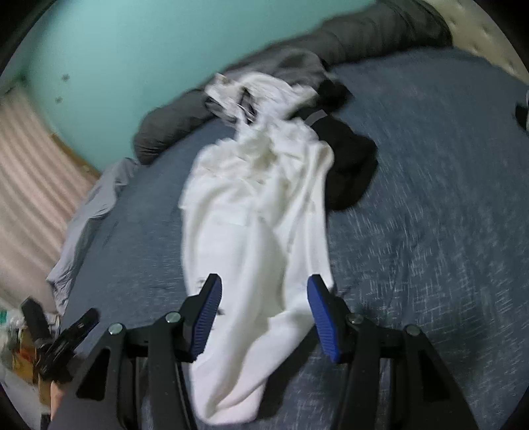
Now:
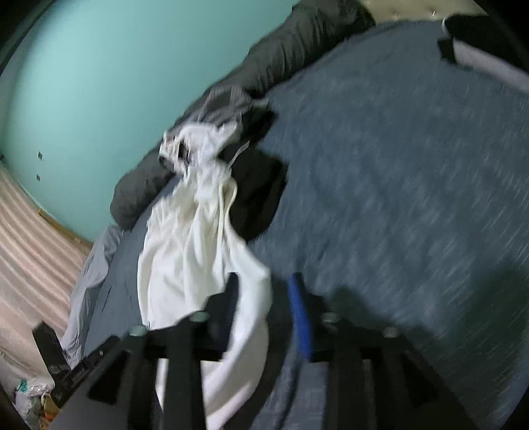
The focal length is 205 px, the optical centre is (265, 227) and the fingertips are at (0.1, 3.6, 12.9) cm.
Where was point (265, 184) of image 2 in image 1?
[362, 161]
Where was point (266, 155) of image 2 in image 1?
[354, 132]
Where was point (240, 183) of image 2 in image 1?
[334, 150]
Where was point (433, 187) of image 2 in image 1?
[496, 221]
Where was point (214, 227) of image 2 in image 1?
[294, 186]
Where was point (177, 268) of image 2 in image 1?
[248, 217]
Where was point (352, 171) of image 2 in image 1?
[441, 182]
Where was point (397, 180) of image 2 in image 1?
[474, 205]
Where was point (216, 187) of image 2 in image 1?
[303, 145]
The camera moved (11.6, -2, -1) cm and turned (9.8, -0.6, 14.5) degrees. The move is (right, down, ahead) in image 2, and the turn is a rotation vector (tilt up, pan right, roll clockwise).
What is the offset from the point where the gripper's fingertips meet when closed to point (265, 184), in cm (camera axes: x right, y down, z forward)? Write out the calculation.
Match in image 1: (362, 161)
Lens distortion: too large to triangulate
Depth ≈ 28.3 cm
Right of the camera ≈ 0.1 cm
Down from the camera ≈ -6.1 cm
Offset = (right, down, depth) - fingertips = (0.1, -6.1, 28.3) - (0.1, 3.6, 12.9) = (0.0, -9.7, 15.4) cm
Between the fingers? no
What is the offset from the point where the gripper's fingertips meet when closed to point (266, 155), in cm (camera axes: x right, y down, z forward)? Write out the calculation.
Match in image 1: (354, 132)
Lens distortion: too large to triangulate
Depth ≈ 33.2 cm
Right of the camera ≈ 0.2 cm
Down from the camera ≈ -12.2 cm
Offset = (right, down, depth) - fingertips = (0.2, -12.2, 33.2) - (0.1, 3.6, 12.9) = (0.1, -15.8, 20.3) cm
Between the fingers? no
